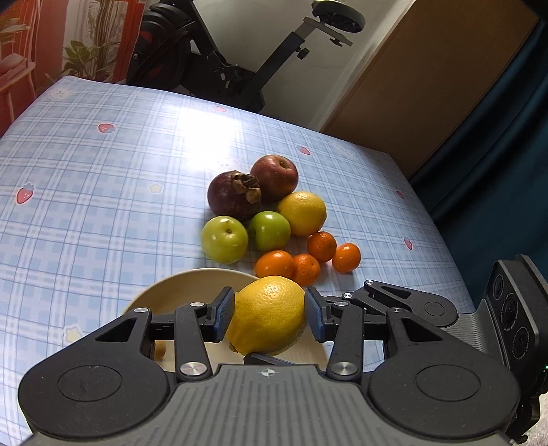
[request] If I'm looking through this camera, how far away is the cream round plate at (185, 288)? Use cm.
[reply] Depth: 21.3 centimetres.
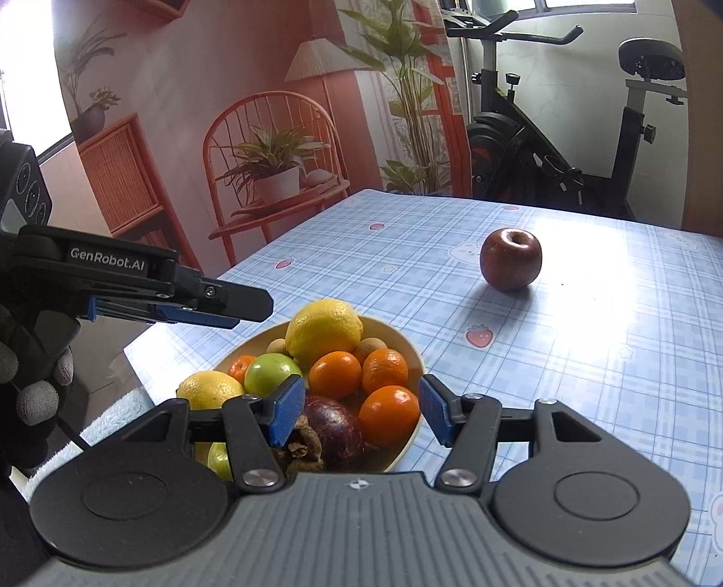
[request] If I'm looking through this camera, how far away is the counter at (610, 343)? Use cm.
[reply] Depth: 22.4 centimetres.
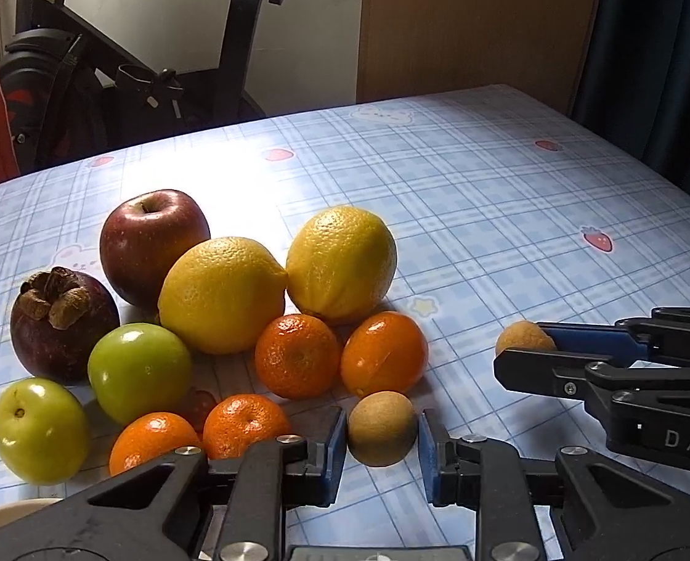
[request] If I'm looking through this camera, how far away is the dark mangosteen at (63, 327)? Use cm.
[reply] Depth: 17.6 centimetres.
